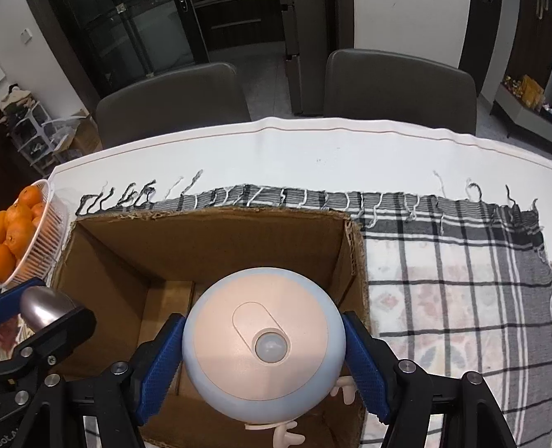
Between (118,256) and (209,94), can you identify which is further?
(209,94)

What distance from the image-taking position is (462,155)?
378 mm

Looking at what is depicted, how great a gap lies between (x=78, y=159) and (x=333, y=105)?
2.100 feet

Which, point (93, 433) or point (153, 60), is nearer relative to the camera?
point (93, 433)

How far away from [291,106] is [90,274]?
164.6 centimetres

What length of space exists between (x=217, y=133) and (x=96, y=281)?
35.1 cm

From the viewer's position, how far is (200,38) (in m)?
1.01

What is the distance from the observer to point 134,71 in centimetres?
113.4

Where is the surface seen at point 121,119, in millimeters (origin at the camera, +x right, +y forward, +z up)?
(-345, 468, 251)

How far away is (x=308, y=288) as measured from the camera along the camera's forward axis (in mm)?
104

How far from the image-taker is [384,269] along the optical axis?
11.12 inches

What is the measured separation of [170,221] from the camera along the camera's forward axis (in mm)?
171

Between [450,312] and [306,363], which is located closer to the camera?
[306,363]

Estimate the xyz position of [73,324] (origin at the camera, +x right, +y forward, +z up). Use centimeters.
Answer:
(-10.2, 9.1, -4.8)

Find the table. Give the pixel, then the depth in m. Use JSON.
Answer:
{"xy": [340, 147], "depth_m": 0.401}

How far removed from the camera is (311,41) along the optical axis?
1140 mm

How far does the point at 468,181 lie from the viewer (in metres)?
0.34

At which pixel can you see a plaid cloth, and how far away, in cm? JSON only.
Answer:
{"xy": [456, 254], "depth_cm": 28.0}

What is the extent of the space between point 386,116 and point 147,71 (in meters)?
1.37
